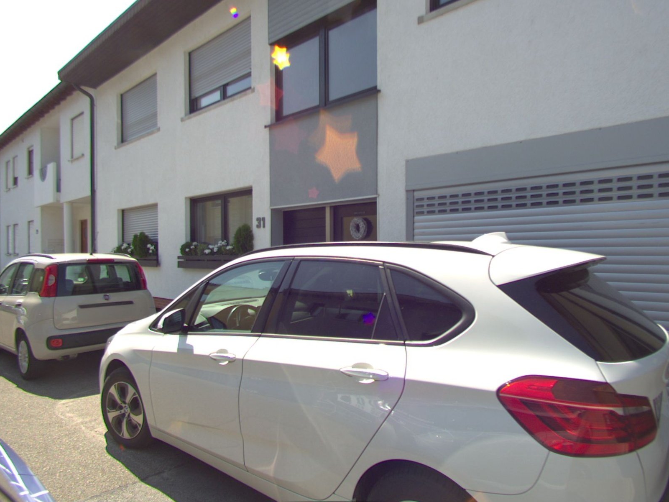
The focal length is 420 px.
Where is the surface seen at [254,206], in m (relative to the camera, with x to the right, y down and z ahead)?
(-1.32, -0.72, 6.86)

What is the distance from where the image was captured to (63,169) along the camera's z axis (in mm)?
15889

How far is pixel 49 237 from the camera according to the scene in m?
15.5

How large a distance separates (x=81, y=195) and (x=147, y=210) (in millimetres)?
4223

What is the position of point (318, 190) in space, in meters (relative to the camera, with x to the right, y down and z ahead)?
(-0.22, -0.83, 5.86)

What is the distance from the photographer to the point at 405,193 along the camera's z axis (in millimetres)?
4960

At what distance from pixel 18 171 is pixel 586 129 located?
20934mm

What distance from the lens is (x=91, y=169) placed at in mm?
11445

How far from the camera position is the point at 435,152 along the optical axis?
4.67 m

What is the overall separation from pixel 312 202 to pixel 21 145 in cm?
1723

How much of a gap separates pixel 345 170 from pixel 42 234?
48.1ft

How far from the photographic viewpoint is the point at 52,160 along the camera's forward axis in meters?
15.6

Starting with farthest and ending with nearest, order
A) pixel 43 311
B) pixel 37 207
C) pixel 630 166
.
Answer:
pixel 37 207
pixel 43 311
pixel 630 166

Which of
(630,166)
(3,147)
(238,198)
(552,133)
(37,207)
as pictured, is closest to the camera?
(630,166)

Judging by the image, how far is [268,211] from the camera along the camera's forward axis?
6.63 meters

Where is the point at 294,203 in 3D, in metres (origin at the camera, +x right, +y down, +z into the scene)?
(-0.59, -0.69, 6.22)

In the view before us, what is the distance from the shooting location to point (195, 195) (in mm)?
8092

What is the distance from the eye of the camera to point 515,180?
4128mm

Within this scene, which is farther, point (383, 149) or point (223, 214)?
point (223, 214)

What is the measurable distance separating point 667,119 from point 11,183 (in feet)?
74.3

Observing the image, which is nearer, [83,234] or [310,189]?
[310,189]

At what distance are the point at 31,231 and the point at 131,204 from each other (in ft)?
31.0

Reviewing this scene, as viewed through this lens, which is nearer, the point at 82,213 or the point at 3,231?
the point at 82,213
